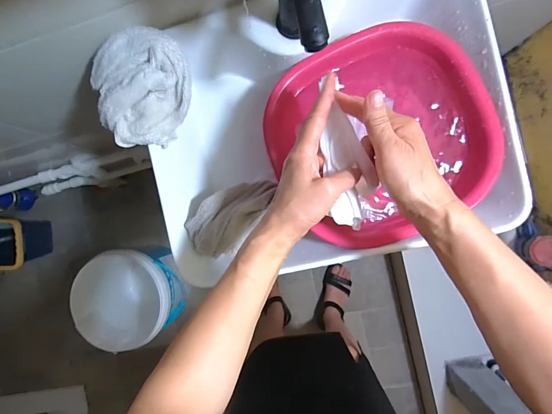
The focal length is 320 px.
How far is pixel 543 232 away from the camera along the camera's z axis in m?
0.956

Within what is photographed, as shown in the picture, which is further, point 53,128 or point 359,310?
point 359,310

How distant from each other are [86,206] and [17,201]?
306 mm

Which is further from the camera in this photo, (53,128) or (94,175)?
(94,175)

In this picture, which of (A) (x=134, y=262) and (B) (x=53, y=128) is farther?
(A) (x=134, y=262)

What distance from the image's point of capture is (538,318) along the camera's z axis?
0.900 feet

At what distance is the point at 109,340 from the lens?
0.970 m

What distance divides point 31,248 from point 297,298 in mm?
1074

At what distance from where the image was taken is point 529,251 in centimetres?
92.9

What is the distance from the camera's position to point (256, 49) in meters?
0.444

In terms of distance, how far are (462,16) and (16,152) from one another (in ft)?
4.271

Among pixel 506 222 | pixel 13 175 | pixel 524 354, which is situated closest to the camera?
pixel 524 354

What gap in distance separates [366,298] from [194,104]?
3.241 feet

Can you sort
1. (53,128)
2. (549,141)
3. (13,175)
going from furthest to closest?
(13,175)
(549,141)
(53,128)

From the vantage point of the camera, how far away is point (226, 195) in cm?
46.0

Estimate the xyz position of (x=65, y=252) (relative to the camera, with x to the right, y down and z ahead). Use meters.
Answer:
(-0.910, 0.194, 1.306)

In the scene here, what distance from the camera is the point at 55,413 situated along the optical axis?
4.696 ft

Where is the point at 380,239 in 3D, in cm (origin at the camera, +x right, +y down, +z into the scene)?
(13.7, 4.3, 43.9)

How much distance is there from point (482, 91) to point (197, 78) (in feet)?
1.335

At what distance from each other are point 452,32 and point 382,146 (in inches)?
10.97

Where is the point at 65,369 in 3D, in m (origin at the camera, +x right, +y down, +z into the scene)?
(-0.932, 0.719, 1.338)

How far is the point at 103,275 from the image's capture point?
979 millimetres

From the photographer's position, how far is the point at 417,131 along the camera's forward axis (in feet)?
1.017
